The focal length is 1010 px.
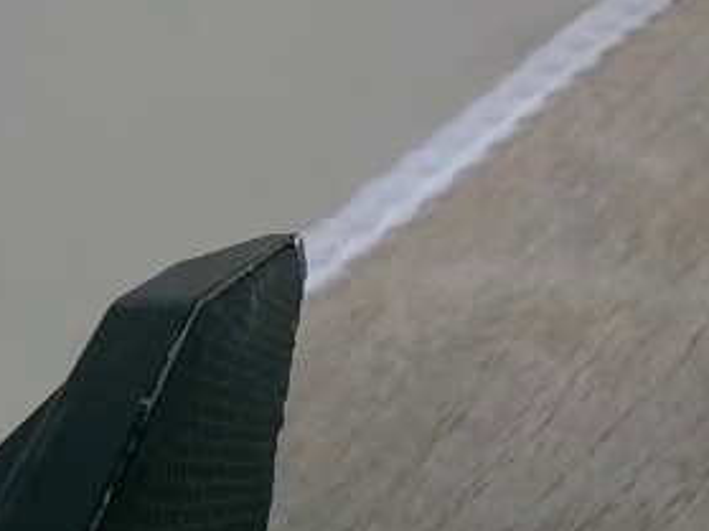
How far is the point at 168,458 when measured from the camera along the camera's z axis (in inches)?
2.85

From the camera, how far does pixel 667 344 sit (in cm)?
13.8

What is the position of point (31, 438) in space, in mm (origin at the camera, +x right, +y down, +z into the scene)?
(-21, 11, 71)

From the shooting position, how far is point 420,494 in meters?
0.130

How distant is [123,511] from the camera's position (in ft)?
0.219

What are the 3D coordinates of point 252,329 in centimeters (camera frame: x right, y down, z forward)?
(-0.9, 0.5, 9.1)

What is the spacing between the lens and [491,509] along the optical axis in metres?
0.127

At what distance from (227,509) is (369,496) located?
0.050 meters

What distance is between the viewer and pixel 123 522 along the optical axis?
67 mm

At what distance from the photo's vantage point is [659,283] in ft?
0.480

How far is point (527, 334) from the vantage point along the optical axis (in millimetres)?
144

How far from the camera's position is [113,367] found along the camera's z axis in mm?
74

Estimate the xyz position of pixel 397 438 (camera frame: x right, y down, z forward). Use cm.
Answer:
(0.6, 2.3, 13.6)
